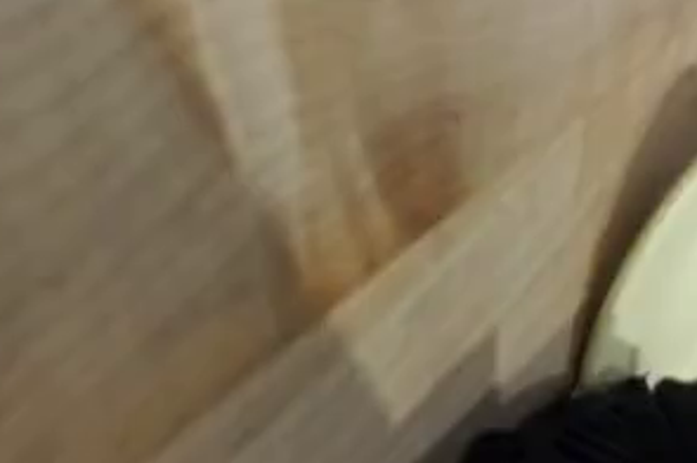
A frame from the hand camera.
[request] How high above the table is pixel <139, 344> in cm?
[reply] 0.0 centimeters
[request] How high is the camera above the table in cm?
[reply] 5.7 centimeters
